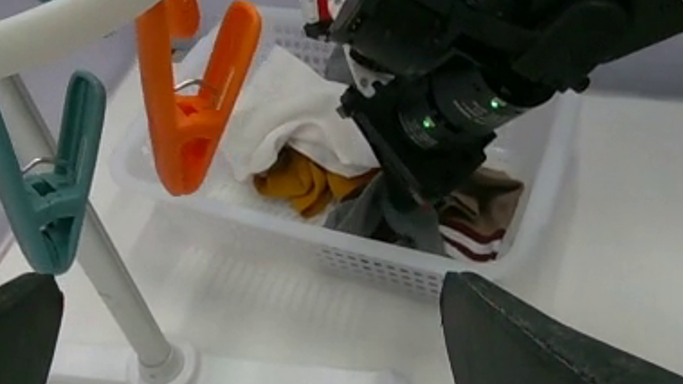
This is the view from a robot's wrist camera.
(1) How far from the tips of my gripper is the orange clip at column 188, row 123? Report lengths in m.
Solution: 0.087 metres
(2) how much distance between gripper fingers and the white perforated basket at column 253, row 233
Report lengths in m.
Solution: 0.427 metres
